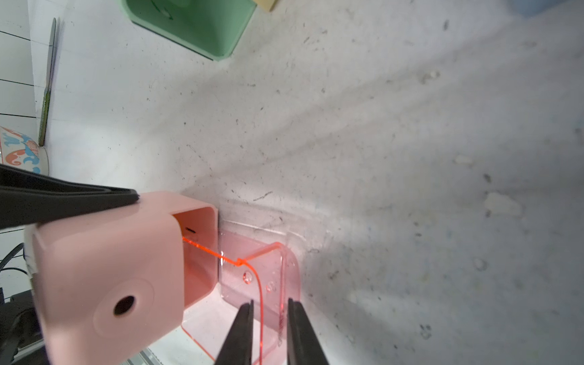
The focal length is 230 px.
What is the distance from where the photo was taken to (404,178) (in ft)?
0.280

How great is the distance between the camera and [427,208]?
3.26 inches

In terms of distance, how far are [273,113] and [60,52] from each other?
370 millimetres

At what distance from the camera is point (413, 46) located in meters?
0.081

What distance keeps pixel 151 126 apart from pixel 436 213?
0.189 m

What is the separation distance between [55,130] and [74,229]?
0.380 meters

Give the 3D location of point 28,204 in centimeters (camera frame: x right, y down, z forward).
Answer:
(-10.8, 0.8, 8.2)

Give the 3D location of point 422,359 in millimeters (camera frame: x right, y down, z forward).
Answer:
(47, 61, 88)

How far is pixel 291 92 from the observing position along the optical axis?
0.343ft

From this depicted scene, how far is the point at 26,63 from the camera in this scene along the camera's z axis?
0.403 meters

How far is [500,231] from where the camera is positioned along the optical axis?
74 mm

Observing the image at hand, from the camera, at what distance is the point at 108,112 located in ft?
0.684

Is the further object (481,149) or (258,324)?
(258,324)

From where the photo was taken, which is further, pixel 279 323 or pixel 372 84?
pixel 279 323

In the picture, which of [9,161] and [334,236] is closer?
[334,236]

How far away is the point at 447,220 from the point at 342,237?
37 millimetres

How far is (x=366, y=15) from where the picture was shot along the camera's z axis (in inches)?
3.41
